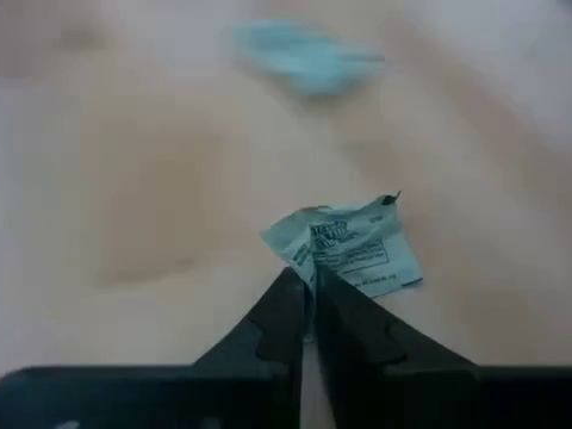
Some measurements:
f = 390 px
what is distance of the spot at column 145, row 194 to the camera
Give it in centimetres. About 13.3 centimetres.
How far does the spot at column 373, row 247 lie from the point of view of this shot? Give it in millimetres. About 117 millimetres.
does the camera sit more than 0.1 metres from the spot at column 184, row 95 Yes.
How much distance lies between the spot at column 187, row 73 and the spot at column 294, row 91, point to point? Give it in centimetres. About 5.0 centimetres.
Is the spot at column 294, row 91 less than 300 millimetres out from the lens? Yes.
